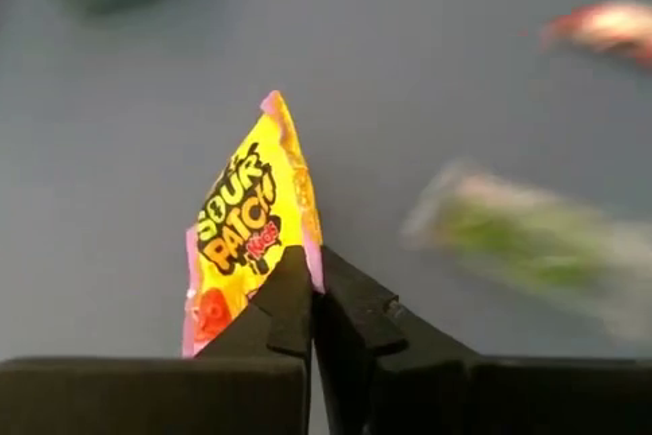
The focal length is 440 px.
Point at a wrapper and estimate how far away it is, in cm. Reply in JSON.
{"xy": [602, 264], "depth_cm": 13.0}
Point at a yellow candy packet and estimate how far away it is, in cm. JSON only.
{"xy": [259, 220], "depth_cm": 12.0}
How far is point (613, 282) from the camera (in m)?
0.129
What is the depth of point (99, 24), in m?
0.241
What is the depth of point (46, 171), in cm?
21.9
